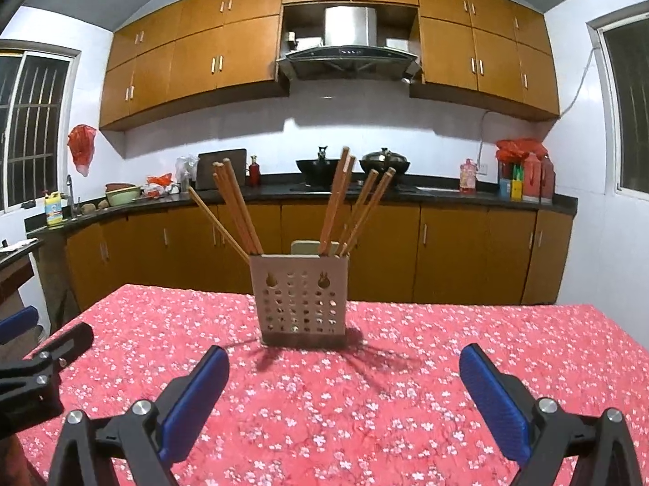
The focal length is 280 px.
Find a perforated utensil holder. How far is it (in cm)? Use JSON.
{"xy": [299, 291], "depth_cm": 36.6}
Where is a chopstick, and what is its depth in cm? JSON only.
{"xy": [382, 186], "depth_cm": 29.4}
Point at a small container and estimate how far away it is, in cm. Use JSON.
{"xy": [468, 170], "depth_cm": 180.2}
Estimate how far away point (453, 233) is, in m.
1.50
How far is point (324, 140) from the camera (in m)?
1.85
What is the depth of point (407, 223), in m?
1.48
